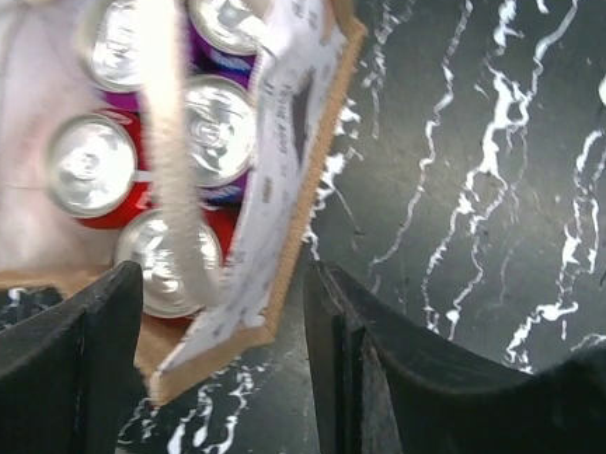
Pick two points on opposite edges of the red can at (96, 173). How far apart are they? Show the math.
Real size ≈ 6.0 cm
Endpoints: (87, 114), (105, 229)
Apparent size = √((105 − 87)² + (229 − 114)²) = 116 px
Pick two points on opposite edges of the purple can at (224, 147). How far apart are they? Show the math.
Real size ≈ 6.3 cm
Endpoints: (216, 76), (231, 204)
Apparent size = √((231 − 216)² + (204 − 76)²) = 129 px
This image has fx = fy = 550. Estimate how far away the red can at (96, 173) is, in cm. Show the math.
Distance from the camera = focal length × real size / apparent size = 550 × 6.0 / 116 = 28.4 cm
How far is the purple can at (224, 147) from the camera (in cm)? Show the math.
Distance from the camera = focal length × real size / apparent size = 550 × 6.3 / 129 = 26.9 cm
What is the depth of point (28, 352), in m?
0.082
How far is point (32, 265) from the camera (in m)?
0.289
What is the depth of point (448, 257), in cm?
34.5
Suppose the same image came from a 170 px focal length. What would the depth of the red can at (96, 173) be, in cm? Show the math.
Distance from the camera = focal length × real size / apparent size = 170 × 6.0 / 116 = 8.8 cm
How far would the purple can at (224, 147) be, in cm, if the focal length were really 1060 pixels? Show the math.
Distance from the camera = focal length × real size / apparent size = 1060 × 6.3 / 129 = 51.8 cm
